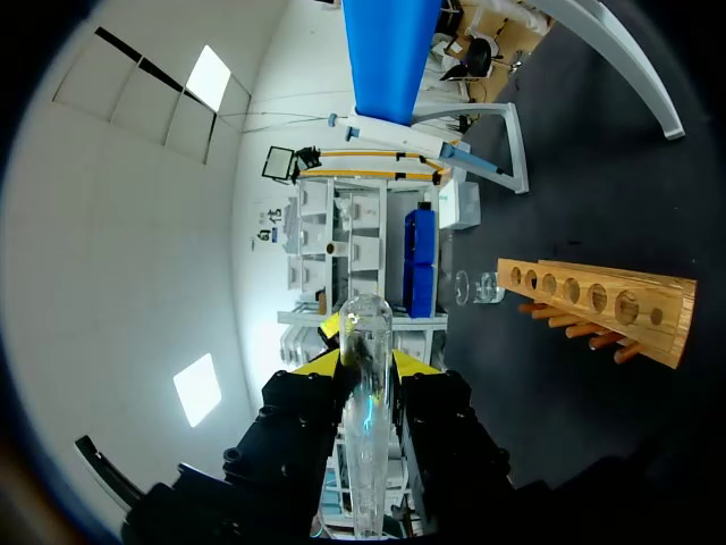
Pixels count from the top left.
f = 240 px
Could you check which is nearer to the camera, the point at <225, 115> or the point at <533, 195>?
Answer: The point at <533, 195>
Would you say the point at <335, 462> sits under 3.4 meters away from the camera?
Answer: Yes
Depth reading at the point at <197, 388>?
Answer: 1.63 meters
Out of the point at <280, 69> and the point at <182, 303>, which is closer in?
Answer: The point at <182, 303>
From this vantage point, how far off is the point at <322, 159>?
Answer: 2.24 meters
